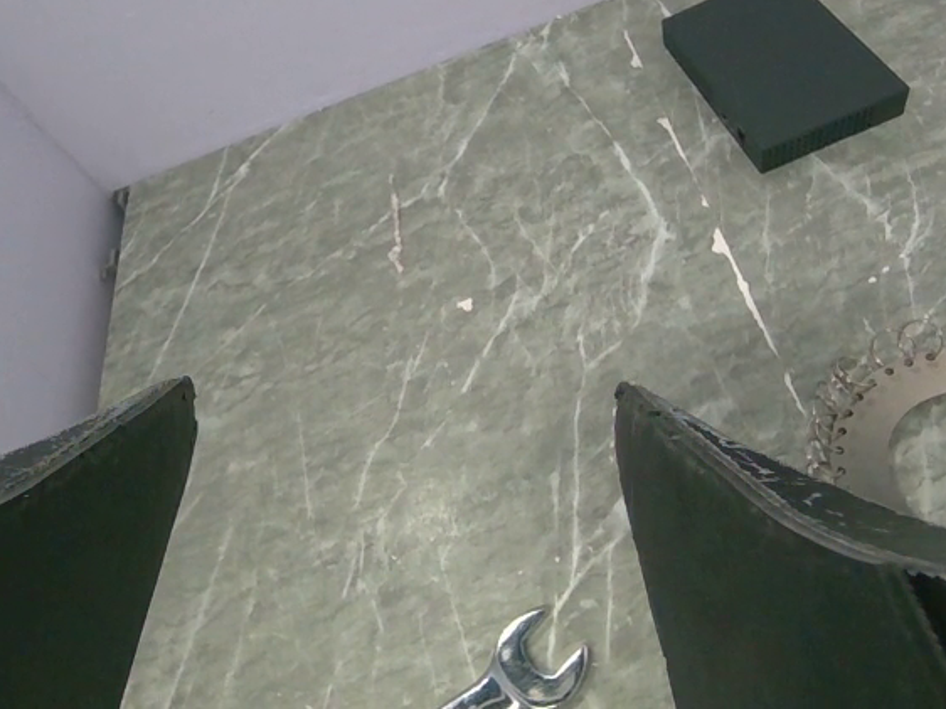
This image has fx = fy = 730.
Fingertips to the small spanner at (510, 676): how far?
0.304 m

